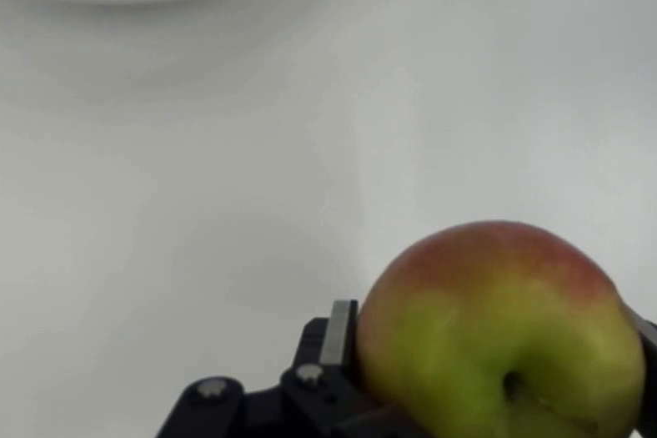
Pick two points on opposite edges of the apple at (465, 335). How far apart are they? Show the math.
Real size ≈ 6.2 cm
Edge pixels: (357, 328), (641, 348)
Size in pixels = √((641 - 357)² + (348 - 328)²) = 285 px
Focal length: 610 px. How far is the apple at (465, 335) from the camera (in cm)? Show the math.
Depth = focal length × real size / size in pixels = 610 × 6.2 / 285 = 13.3 cm
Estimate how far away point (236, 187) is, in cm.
21.6
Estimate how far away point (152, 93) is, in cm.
20.7
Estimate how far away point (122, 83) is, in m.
0.205
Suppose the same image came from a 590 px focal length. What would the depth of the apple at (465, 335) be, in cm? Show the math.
Depth = focal length × real size / size in pixels = 590 × 6.2 / 285 = 12.8 cm
